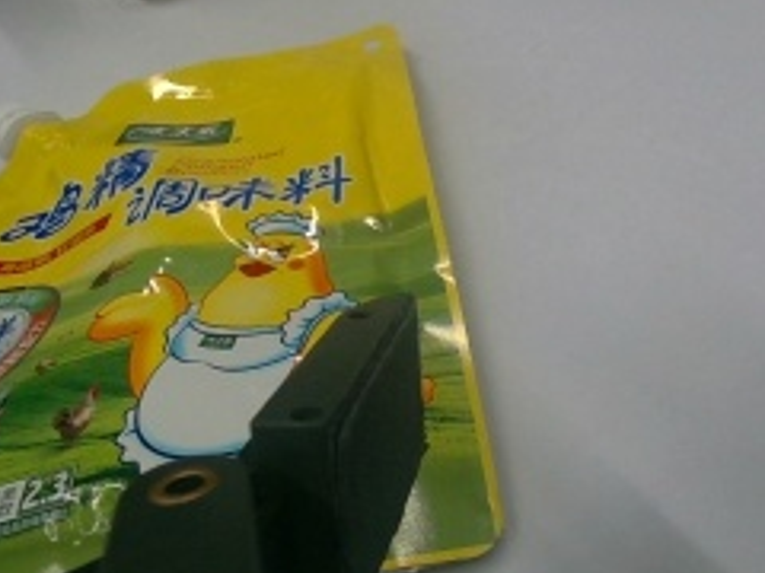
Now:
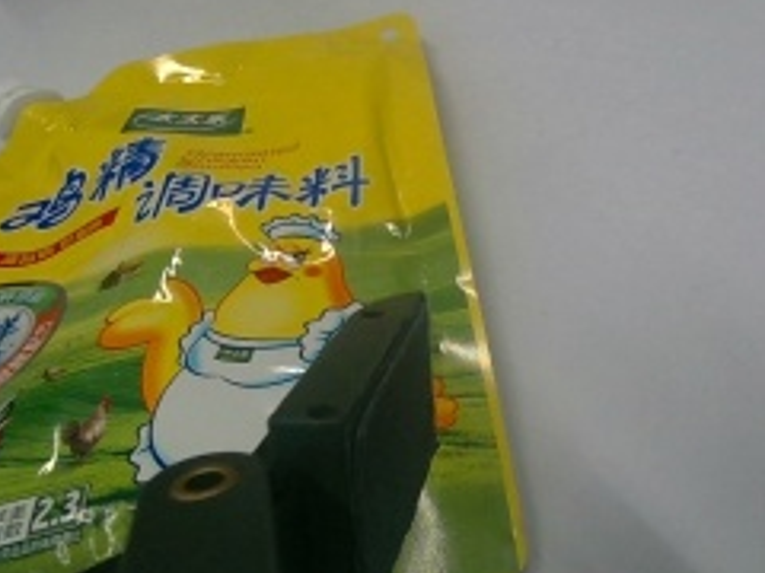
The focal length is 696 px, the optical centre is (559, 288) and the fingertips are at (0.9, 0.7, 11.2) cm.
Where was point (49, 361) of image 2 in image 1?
[42, 355]
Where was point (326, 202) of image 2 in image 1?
[310, 200]
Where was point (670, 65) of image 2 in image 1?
[651, 62]
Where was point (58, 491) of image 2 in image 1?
[48, 473]
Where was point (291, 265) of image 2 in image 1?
[275, 260]
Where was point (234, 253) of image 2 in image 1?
[220, 250]
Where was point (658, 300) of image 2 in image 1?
[636, 282]
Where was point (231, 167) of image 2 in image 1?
[218, 172]
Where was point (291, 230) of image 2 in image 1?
[276, 227]
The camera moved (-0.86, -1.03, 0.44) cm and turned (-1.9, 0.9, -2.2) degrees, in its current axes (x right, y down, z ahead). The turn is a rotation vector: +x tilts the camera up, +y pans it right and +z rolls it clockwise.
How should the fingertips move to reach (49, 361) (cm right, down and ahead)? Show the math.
In image 1: (42, 355)
Lens distortion: small
With the camera's turn undone = (42, 355) rotated by (1.9, -0.9, 2.2) degrees = (24, 312)
Shift in y = 312 - 361 = -49 px
Pixels from centre = 312 - 288 = 24 px
Depth = (focal length * move down - pixels from centre * move ahead) / shift = (696 * (-1.03) - 24 * 0.44) / (-49) = (-716.88 - 10.56) / (-49) = -727.44 / (-49) = 14.8 cm
Right of the camera ≈ -11.0 cm
Down from the camera ≈ 1.6 cm
From the fingertips = (right, down, depth) - fingertips = (-11.0, 1.6, 14.8) - (0.9, 0.7, 11.2) = (-11.9, 0.9, 3.6) cm
Would the fingertips close on that exact spot? no
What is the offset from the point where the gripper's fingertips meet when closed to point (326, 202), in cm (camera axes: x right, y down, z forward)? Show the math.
In image 1: (310, 200)
Lens distortion: small
With the camera's turn undone = (310, 200) rotated by (1.9, -0.9, 2.2) degrees = (300, 166)
Shift in y = 166 - 202 = -36 px
Pixels from centre = 166 - 288 = -122 px
Depth = (focal length * move down - pixels from centre * move ahead) / shift = (696 * (-1.03) - (-122) * 0.44) / (-36) = (-716.88 - (-53.68)) / (-36) = -663.2 / (-36) = 18.4 cm
Right of the camera = (x - centre x) * depth / focal length = (326 - 559) * 18.4 / 696 = -6.2 cm
Down from the camera = (y - centre y) * depth / focal length = (202 - 288) * 18.4 / 696 = -2.3 cm
From the fingertips = (right, down, depth) - fingertips = (-6.2, -2.3, 18.4) - (0.9, 0.7, 11.2) = (-7.1, -3.0, 7.2) cm
Would the fingertips close on that exact spot? no
